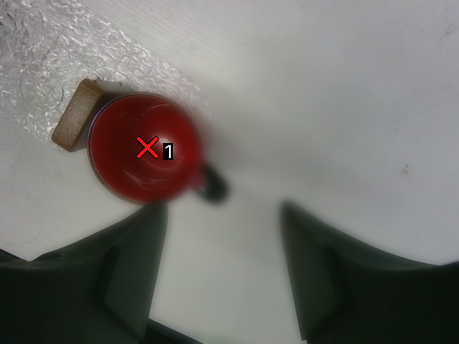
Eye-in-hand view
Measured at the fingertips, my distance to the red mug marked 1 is 17 centimetres.
